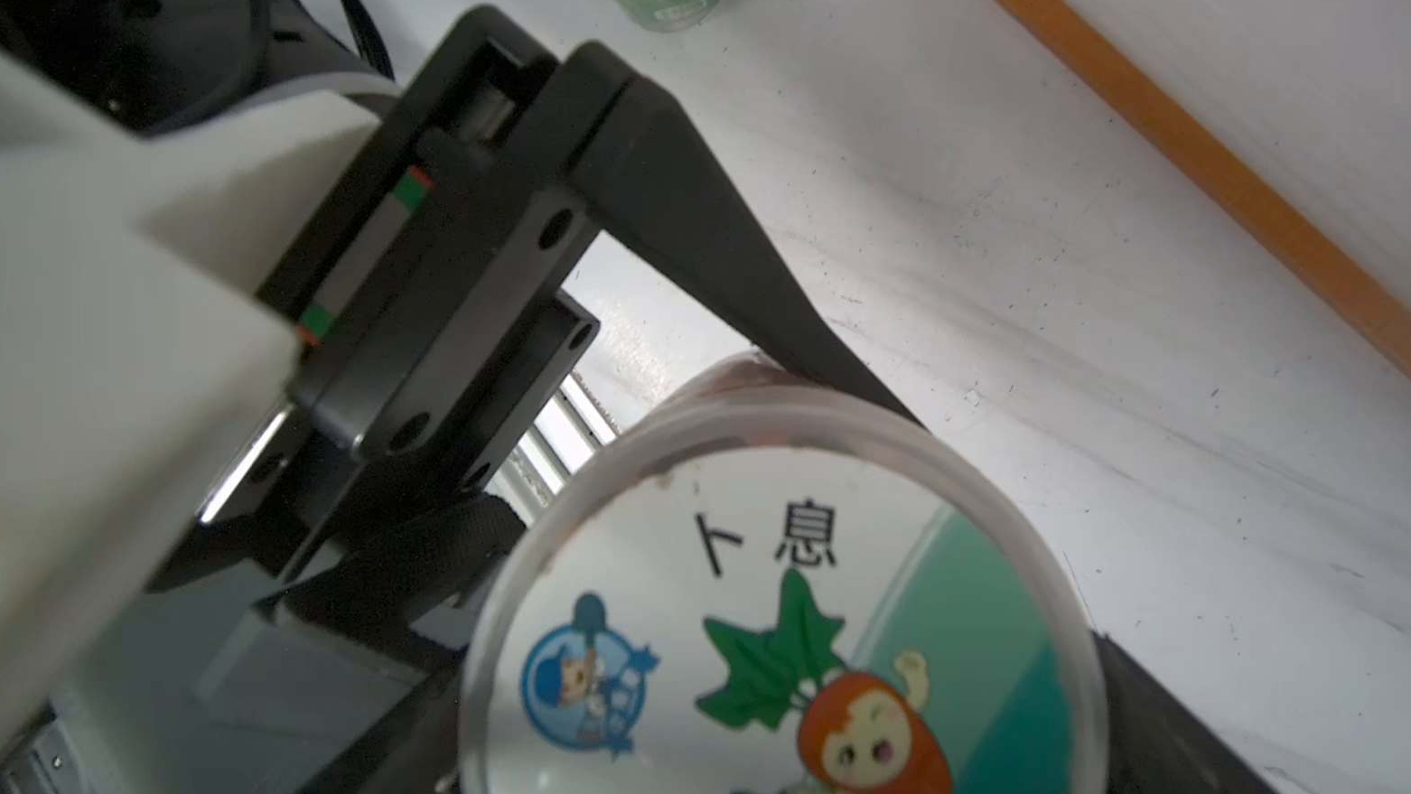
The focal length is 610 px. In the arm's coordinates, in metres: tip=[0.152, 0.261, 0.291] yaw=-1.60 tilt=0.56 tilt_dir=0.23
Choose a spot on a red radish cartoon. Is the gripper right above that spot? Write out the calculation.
Red radish cartoon: at (794, 658)
Spot straight below the gripper: (794, 673)
Offset right in the picture ≈ 0.005 m
Offset up in the picture ≈ 0.013 m
Picture right, in the arm's axes = (cos(yaw), sin(yaw)) = (cos(-1.60), sin(-1.60)) = (-0.029, -1.000)
Picture up, in the arm's axes = (-sin(yaw), cos(yaw)) = (1.000, -0.029)
Move = offset right × picture right + offset up × picture up = 0.005 × (-0.029, -1.000) + 0.013 × (1.000, -0.029) = (0.013, -0.005) m
Target = tip + move = (0.152, 0.261) + (0.013, -0.005) = (0.165, 0.256) m
Distance to move = √(0.013² + (-0.005)²) = 0.014 m
Lined up (within 0.02 m)? 0.014 < 0.02, so yes
